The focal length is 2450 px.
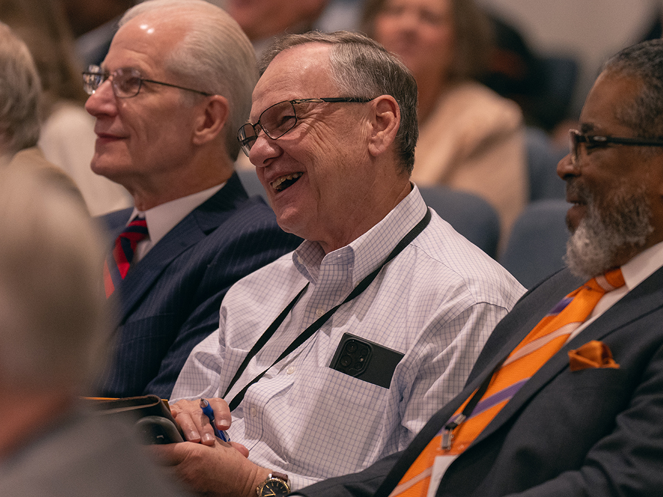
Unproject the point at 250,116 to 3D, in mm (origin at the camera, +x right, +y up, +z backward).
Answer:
(-161, 263, -4880)

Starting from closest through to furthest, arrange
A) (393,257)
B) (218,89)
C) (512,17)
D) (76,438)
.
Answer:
(76,438) → (393,257) → (218,89) → (512,17)

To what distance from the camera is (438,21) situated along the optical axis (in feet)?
27.6

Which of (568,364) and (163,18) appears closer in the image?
(568,364)

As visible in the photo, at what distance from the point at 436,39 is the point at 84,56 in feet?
6.70

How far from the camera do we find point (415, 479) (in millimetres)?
3940

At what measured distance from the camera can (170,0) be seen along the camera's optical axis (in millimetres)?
5709

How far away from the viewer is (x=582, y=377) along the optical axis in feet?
12.0

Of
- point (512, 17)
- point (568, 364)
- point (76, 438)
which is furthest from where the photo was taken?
point (512, 17)

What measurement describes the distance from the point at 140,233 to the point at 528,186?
2769 millimetres

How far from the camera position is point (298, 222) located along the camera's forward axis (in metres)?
4.66

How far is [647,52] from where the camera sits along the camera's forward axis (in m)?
3.93

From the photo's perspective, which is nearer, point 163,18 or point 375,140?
point 375,140

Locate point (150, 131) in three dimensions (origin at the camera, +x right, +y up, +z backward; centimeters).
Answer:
(-41, 26, -549)

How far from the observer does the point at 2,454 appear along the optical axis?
2.03m

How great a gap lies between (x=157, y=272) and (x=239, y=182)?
1.59 feet

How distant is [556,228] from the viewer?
5830 mm

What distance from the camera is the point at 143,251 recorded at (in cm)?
558

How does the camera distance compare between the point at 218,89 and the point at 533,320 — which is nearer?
the point at 533,320

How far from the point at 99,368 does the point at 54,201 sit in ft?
0.81

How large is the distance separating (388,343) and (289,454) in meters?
0.29

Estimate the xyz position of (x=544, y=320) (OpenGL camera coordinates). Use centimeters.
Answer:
(36, -12, -409)

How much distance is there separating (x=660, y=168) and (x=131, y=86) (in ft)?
6.46
